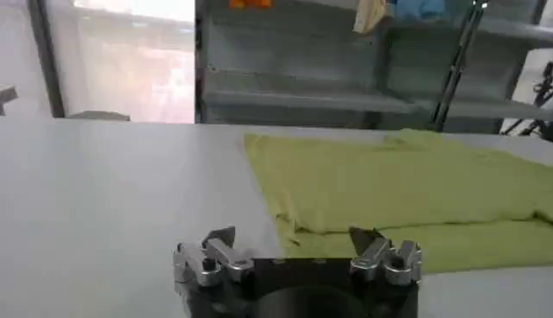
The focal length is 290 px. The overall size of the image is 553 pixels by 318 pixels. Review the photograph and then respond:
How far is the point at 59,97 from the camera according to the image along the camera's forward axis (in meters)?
1.416

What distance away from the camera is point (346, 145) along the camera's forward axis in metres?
0.495

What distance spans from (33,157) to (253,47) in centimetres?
112.4

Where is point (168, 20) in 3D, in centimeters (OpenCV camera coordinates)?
(-52.3, -68.1, 135.5)

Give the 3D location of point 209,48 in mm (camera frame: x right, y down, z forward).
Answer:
(-304, -510, 1274)

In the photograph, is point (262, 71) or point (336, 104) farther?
point (262, 71)

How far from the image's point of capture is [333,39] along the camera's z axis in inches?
54.22

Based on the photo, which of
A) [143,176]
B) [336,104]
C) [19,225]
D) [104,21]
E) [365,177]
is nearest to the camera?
[19,225]

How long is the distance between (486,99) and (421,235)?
1.763m

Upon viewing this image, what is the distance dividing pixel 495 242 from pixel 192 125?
44.8 centimetres

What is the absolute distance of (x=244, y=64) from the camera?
4.387ft

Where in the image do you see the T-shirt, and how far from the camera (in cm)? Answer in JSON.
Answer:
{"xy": [406, 187], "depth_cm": 37.9}

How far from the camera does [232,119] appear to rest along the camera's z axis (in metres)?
1.398

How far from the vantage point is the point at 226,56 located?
1.303 metres

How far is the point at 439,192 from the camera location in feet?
1.236

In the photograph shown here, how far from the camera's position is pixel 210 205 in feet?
0.951

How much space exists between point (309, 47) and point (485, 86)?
1183 millimetres

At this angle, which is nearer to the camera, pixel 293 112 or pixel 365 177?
pixel 365 177
